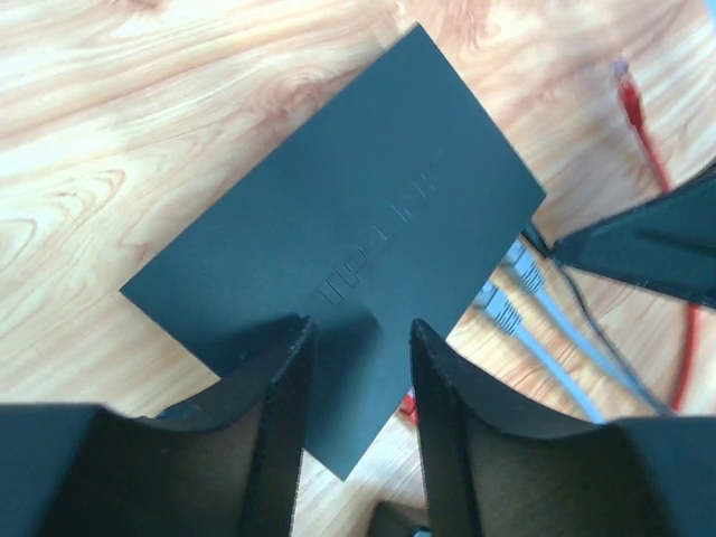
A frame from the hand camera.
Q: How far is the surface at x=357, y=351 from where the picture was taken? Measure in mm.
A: about 160 mm
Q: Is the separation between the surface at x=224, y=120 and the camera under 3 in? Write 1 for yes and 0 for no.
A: 0
